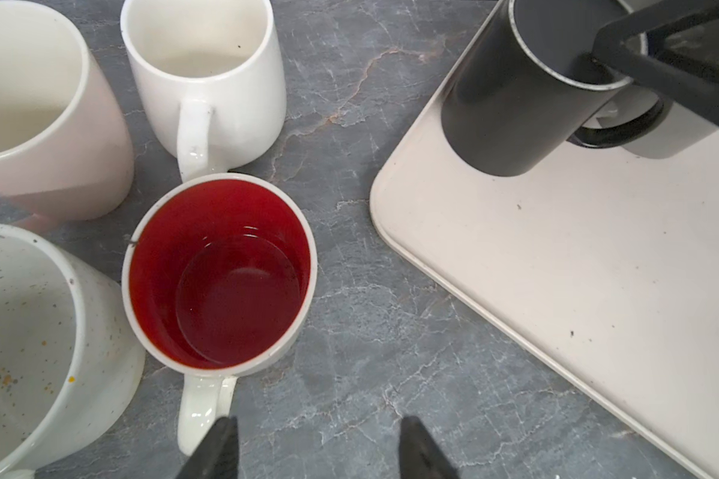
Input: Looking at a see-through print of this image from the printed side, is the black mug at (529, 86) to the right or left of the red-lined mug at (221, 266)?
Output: right
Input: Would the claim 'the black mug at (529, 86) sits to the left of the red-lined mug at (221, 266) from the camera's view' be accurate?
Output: no
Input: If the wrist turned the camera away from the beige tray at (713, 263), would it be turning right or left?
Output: left
